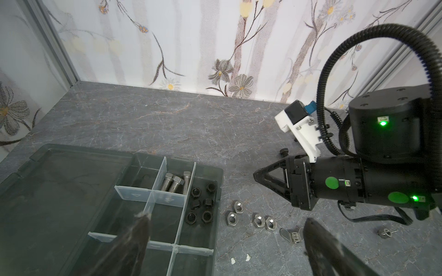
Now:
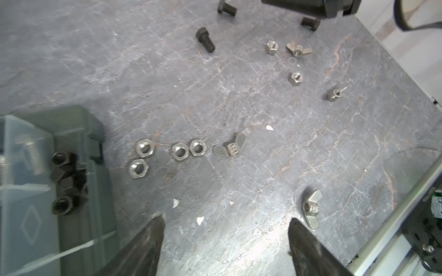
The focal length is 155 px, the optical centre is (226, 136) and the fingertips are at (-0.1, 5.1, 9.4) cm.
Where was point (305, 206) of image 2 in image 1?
out of view
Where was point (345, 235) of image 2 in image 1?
out of view
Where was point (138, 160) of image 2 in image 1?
[233, 213]
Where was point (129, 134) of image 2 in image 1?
[229, 193]
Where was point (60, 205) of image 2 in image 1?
[190, 217]
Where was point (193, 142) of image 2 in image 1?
[269, 218]
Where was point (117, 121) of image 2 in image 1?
[225, 183]
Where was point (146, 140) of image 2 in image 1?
[239, 202]
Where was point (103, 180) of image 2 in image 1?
[217, 216]
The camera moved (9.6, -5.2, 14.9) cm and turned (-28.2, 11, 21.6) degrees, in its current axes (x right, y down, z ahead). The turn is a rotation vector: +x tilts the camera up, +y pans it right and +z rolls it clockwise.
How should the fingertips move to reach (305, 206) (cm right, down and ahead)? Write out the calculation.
In image 1: out of view, so can't triangulate
Estimated depth ≈ 24.1 cm
Right of the camera ≈ 12.4 cm
Down from the camera ≈ 10.3 cm
From the fingertips = (right, down, depth) − fingertips = (12.4, 10.3, 24.1) − (-0.1, 5.1, 9.4) = (12.5, 5.2, 14.7) cm
Would the fingertips close on that exact spot? no
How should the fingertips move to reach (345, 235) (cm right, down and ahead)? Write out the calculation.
In image 1: out of view, so can't triangulate
Estimated depth ≈ 24.4 cm
Right of the camera ≈ 18.9 cm
Down from the camera ≈ 14.7 cm
From the fingertips = (right, down, depth) − fingertips = (18.9, 14.7, 24.4) − (-0.1, 5.1, 9.4) = (19.0, 9.6, 15.0) cm
Would the fingertips close on that exact spot? no
